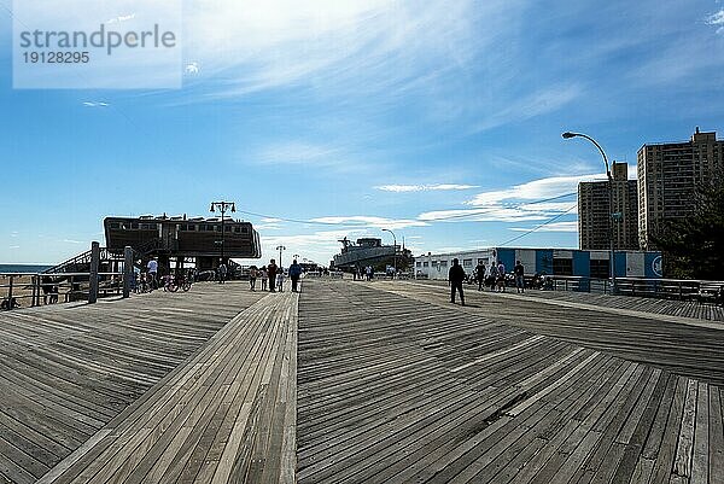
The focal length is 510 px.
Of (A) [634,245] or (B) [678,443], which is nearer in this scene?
(B) [678,443]

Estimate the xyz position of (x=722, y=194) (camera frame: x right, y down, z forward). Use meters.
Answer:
(23.06, -3.01, 32.81)

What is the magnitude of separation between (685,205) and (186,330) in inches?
2243

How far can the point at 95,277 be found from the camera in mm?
16109

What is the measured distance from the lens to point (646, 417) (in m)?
5.45

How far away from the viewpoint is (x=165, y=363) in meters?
7.62

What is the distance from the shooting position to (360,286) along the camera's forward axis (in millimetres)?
34406

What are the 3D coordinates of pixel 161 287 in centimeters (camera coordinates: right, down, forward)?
(-1231, 281, 3139)

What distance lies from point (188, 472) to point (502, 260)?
4303 cm

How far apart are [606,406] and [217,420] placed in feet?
14.1

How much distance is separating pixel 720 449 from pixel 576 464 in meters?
1.50

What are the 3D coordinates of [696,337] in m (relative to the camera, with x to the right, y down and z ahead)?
(6.98, 1.99, 10.69)

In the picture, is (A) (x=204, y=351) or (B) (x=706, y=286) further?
(B) (x=706, y=286)

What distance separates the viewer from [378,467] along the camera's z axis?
4145mm

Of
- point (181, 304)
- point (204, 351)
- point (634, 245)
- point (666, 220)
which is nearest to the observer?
point (204, 351)

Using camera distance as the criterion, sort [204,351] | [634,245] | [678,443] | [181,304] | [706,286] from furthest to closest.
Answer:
[634,245] → [706,286] → [181,304] → [204,351] → [678,443]

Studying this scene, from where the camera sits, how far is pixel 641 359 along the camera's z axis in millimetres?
8305

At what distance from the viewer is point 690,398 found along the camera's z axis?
240 inches

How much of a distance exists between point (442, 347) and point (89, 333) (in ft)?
21.1

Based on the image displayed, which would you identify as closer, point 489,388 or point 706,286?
point 489,388

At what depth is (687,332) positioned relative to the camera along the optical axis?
37.5ft

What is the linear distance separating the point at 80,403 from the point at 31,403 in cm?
48

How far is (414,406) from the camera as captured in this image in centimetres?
575
